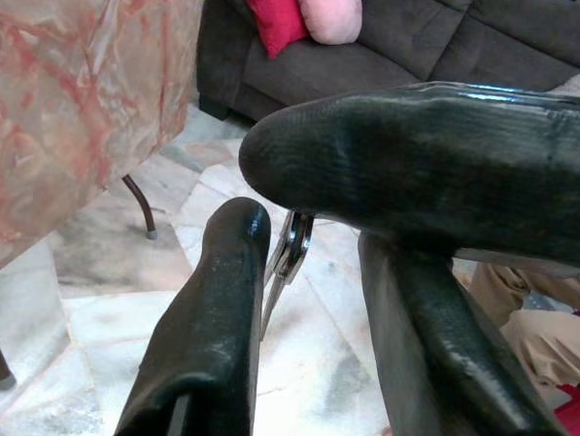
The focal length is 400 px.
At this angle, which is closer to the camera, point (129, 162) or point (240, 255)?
point (240, 255)

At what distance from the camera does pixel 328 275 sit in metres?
1.20

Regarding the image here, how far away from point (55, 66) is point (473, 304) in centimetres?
65.6

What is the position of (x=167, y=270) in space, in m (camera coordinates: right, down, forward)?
(-0.309, 0.131, 0.993)

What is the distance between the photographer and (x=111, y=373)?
2.547 ft

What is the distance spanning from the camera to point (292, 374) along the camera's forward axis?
92.3cm

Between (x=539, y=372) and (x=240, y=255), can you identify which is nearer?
(x=240, y=255)

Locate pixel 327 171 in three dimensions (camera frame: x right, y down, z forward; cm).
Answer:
(0.7, -0.8, 7.1)

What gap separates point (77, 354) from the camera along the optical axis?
2.553 ft

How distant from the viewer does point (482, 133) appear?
6.2 centimetres

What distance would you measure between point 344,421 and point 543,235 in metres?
0.95

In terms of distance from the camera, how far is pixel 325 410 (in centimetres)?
89.2

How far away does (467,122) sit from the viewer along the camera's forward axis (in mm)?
62

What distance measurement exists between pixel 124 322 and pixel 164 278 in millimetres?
147

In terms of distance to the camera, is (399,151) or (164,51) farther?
(164,51)

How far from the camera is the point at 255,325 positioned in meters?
0.06

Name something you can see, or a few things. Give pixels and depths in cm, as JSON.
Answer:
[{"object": "silver key", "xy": [287, 261], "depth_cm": 10.6}]

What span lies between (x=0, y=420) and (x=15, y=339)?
0.15 m
